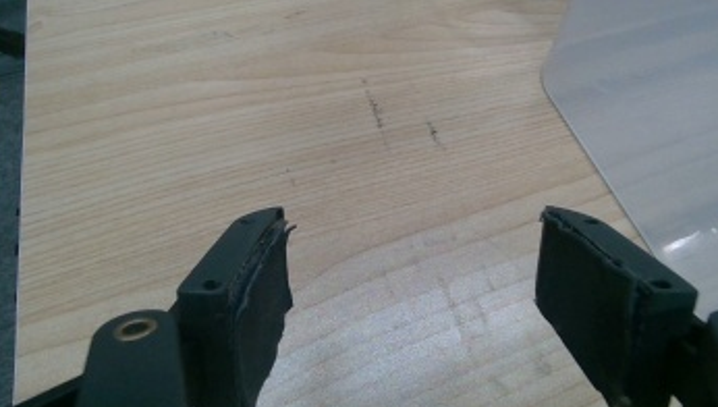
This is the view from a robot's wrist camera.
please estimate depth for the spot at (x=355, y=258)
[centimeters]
Roughly 16.9 centimeters.

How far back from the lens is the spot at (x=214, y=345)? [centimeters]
That's 6.9 centimeters.

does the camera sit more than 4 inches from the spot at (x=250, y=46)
yes

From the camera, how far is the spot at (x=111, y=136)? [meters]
Roughly 0.199 meters.

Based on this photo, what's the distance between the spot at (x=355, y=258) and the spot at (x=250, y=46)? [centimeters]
Around 12.4 centimeters.

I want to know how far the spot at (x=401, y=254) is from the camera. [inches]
6.6 inches or so.

